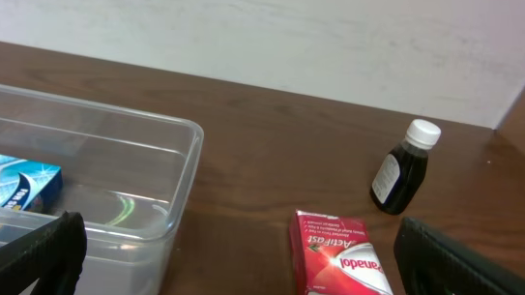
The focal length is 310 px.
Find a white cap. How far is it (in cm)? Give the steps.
Location: (423, 131)
Opposite edges: (416, 146), (428, 122)
Apparent size = sqrt((428 - 416)^2 + (146 - 122)^2) = 27 px
Physical size ≈ 2.9 cm
Depth = focal length * physical size / apparent size = 310 * 2.9 / 27 = 33.3 cm
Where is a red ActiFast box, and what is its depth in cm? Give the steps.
Location: (337, 270)
Opposite edges: (293, 255), (376, 255)
Apparent size = 376 - 293 = 83 px
Physical size ≈ 6.9 cm
Depth = focal length * physical size / apparent size = 310 * 6.9 / 83 = 25.8 cm
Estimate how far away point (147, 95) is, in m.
0.508
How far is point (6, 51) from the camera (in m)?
0.553
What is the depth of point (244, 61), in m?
0.591
